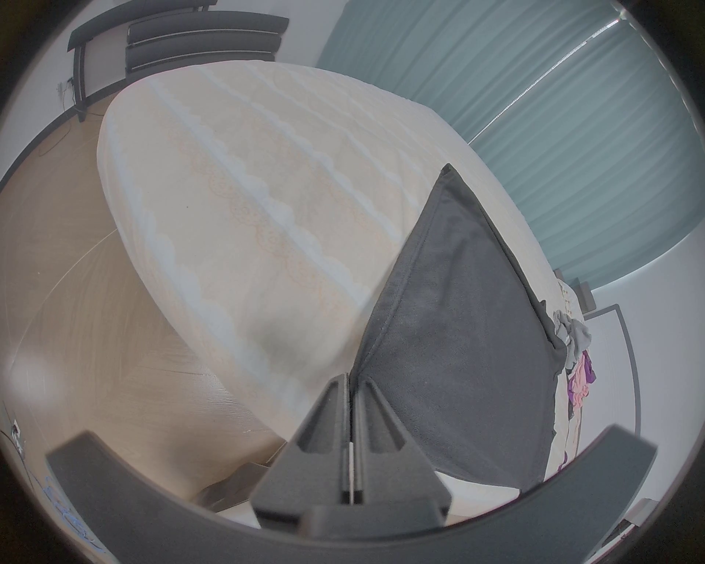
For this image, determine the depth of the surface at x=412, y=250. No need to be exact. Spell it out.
seventeen centimetres
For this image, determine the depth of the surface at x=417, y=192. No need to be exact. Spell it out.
twenty-three centimetres
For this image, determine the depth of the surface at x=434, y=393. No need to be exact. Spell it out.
thirteen centimetres
